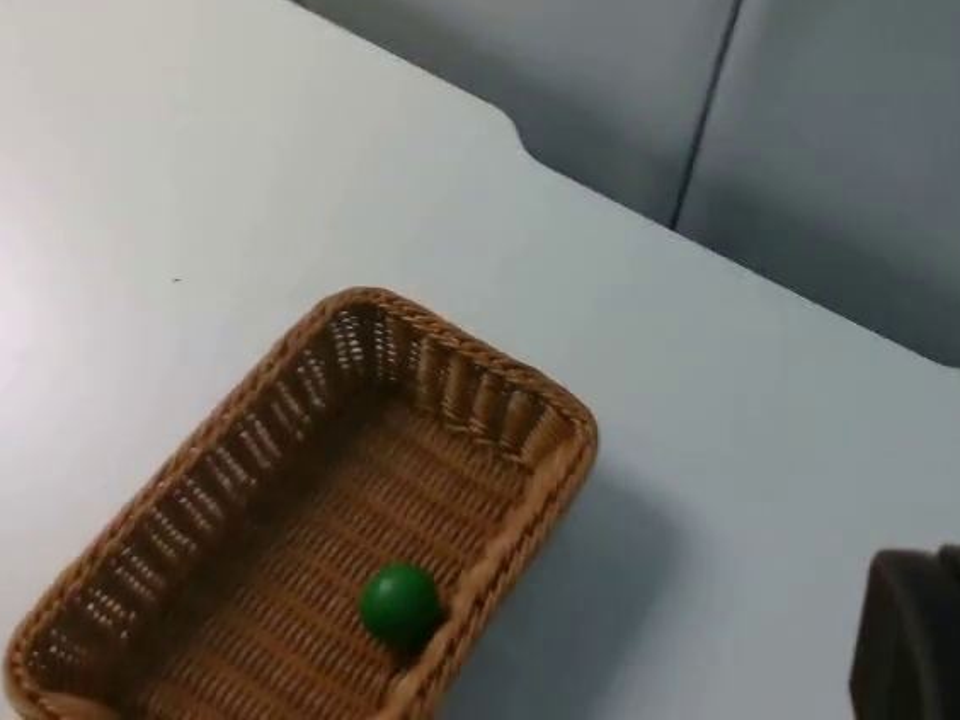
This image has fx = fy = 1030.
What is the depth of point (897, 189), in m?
0.707
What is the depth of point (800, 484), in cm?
65.6
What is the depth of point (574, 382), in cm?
68.1
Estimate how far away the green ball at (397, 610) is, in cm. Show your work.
True size ≈ 4.1 cm
Edges: (378, 638), (426, 572)
Size in pixels = √((426 − 378)² + (638 − 572)²) = 82 px
Depth = focal length × true size / size in pixels = 1030 × 4.1 / 82 = 51.5 cm
